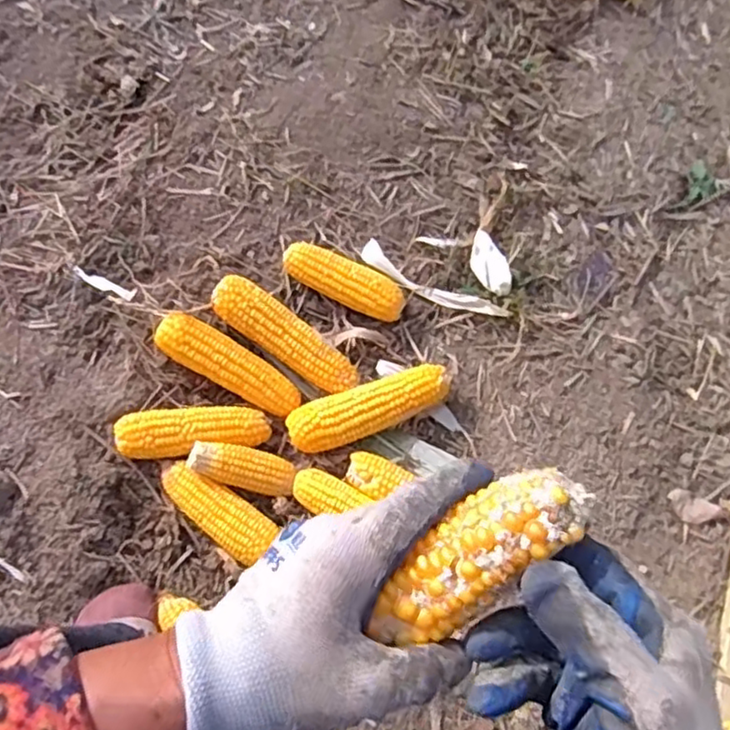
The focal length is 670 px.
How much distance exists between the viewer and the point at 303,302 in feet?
2.69

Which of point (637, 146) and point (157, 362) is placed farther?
point (637, 146)

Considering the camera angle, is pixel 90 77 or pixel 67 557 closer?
pixel 67 557

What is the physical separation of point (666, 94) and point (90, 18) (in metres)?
0.86

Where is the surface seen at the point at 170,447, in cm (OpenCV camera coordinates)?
(-21.2, 9.0, 72.9)

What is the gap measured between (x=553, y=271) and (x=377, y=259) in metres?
0.22

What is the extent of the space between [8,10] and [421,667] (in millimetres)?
1126

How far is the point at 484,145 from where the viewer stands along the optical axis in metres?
0.91

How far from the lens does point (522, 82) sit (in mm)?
966

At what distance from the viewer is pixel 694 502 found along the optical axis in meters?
0.76

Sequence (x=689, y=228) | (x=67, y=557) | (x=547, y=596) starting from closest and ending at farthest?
(x=547, y=596) < (x=67, y=557) < (x=689, y=228)

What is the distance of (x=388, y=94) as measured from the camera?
92.9 centimetres

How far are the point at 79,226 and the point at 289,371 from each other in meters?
0.33

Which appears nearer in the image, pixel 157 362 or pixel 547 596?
pixel 547 596

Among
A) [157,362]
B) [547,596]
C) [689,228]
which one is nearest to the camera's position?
[547,596]

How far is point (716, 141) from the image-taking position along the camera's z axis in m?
0.93

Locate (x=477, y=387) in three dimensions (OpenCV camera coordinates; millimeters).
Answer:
(135, 26, 799)

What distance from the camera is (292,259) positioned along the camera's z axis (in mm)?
801

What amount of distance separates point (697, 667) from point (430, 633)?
4.09 inches

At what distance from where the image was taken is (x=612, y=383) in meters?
0.80

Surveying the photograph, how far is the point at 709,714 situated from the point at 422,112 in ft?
2.72

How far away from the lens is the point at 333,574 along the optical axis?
0.898ft

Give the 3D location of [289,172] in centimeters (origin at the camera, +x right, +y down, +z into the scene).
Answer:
(-9.9, -25.3, 87.8)
